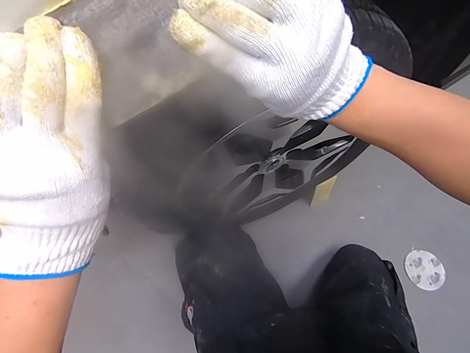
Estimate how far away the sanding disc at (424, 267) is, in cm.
90.6
